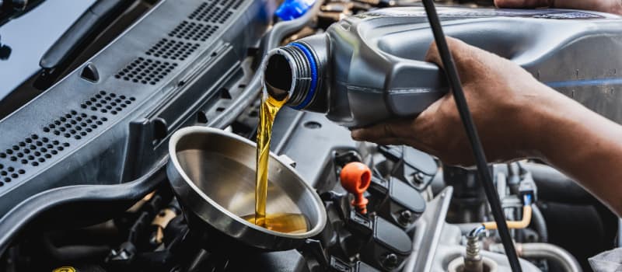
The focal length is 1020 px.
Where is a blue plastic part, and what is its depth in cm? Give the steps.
Pixel: (312, 75)
Opposite edges: (303, 44), (308, 104)
Apparent size = √((308 − 303)² + (104 − 44)²) = 60 px
Physical size ≈ 4.3 cm
Distance from the camera = focal length × physical size ÷ apparent size = 1020 × 4.3 ÷ 60 = 73.1 cm
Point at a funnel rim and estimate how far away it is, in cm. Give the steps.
Pixel: (226, 211)
Opposite edges: (169, 143), (321, 230)
Apparent size = √((321 − 169)² + (230 − 143)²) = 175 px
Physical size ≈ 13.1 cm
Distance from the camera = focal length × physical size ÷ apparent size = 1020 × 13.1 ÷ 175 = 76.4 cm
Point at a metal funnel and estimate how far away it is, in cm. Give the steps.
Pixel: (232, 190)
Opposite edges: (169, 151), (316, 234)
Apparent size = √((316 − 169)² + (234 − 151)²) = 169 px
Physical size ≈ 13.1 cm
Distance from the camera = focal length × physical size ÷ apparent size = 1020 × 13.1 ÷ 169 = 79.1 cm
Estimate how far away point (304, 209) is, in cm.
80.9
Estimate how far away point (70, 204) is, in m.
0.74
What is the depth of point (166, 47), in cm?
93.5
